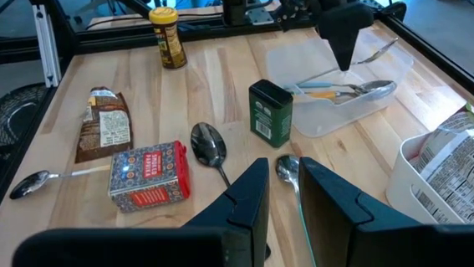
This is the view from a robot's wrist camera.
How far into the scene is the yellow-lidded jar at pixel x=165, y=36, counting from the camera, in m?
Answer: Estimated at 0.487 m.
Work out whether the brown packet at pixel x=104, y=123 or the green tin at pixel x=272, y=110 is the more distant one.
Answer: That would be the brown packet.
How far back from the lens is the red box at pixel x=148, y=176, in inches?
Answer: 12.1 in or so.
